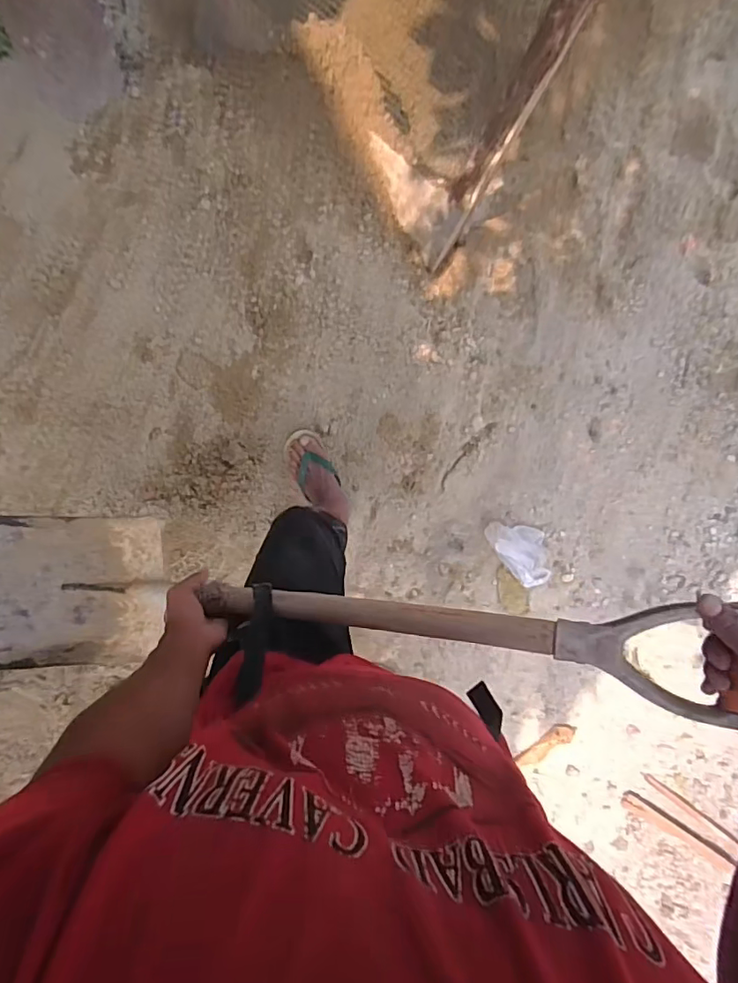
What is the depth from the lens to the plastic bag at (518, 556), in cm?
137.9
